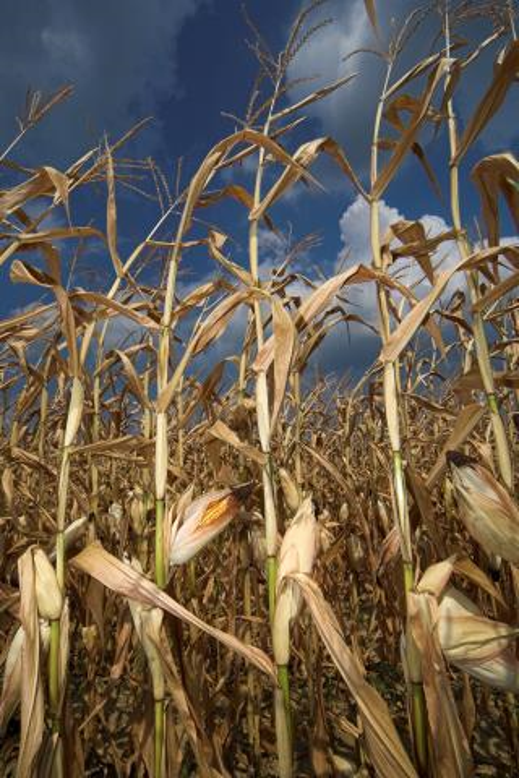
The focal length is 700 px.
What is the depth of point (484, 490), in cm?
109.8
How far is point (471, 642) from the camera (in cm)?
102.6
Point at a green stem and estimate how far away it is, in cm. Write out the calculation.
Location: (54, 675)
Endpoints: (54, 733), (55, 619)
Apparent size = sqrt((55 - 54)^2 + (733 - 619)^2) = 114 px
Actual size ≈ 18.7 cm
Depth = focal length * actual size / apparent size = 700 * 18.7 / 114 = 114.8 cm
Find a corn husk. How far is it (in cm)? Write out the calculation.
Location: (287, 566)
Endpoints: (276, 662), (308, 498)
Apparent size = sqrt((308 - 276)^2 + (662 - 498)^2) = 167 px
Actual size ≈ 27.4 cm
Depth = focal length * actual size / apparent size = 700 * 27.4 / 167 = 114.9 cm
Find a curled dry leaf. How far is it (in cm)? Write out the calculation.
Location: (158, 598)
Endpoints: (80, 553), (274, 671)
Apparent size = sqrt((274 - 80)^2 + (671 - 553)^2) = 227 px
Actual size ≈ 37.2 cm
Depth = focal length * actual size / apparent size = 700 * 37.2 / 227 = 114.7 cm
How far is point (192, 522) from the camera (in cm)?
122.5
